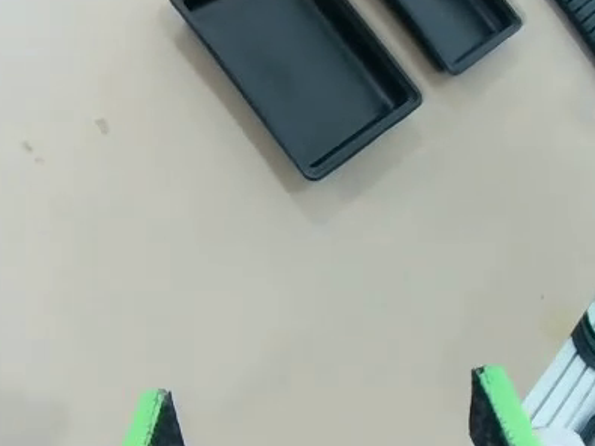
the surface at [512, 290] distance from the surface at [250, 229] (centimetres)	25.0
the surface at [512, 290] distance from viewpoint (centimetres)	47.4
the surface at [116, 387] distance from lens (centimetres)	34.5
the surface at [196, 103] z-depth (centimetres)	41.1
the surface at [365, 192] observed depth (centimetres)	44.3
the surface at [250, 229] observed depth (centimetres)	40.4
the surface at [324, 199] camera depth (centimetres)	42.9
